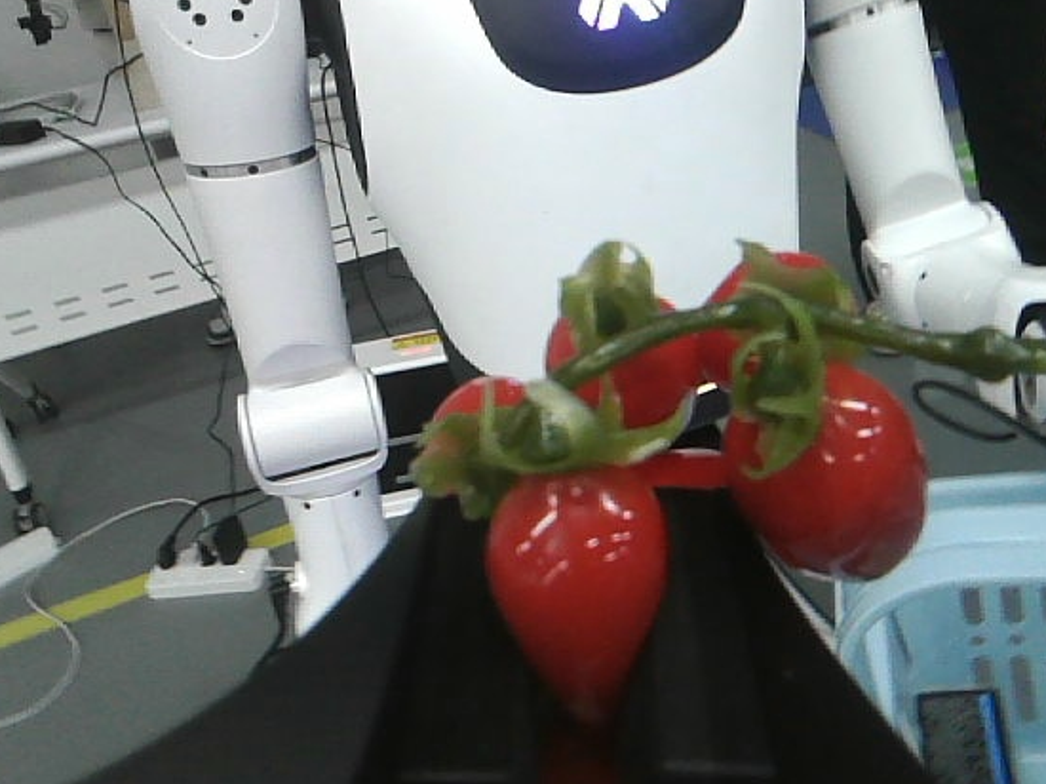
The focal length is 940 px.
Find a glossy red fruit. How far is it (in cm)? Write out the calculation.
Position in the image: (841, 510)
Endpoints: (753, 525), (915, 436)
Span in the image = sqrt((915 - 753)**2 + (525 - 436)**2) = 185 px
True span ~ 2.0 cm
Distance from the camera = focal length * true span / span in the image = 940 * 2.0 / 185 = 10.2 cm
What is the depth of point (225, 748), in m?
0.069
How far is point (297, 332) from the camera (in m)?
0.656
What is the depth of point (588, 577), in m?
0.088
